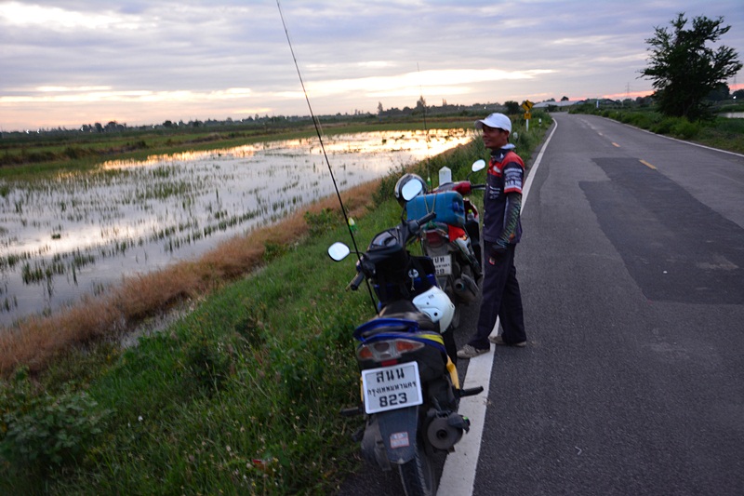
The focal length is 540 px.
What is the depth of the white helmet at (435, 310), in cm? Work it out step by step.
Endpoints: (419, 294), (450, 326)
Actual size ≈ 29.4 cm
Size in the image = √((450 − 419)² + (326 − 294)²) = 45 px
Distance = focal length × actual size ÷ size in the image = 540 × 29.4 ÷ 45 = 352.8 cm
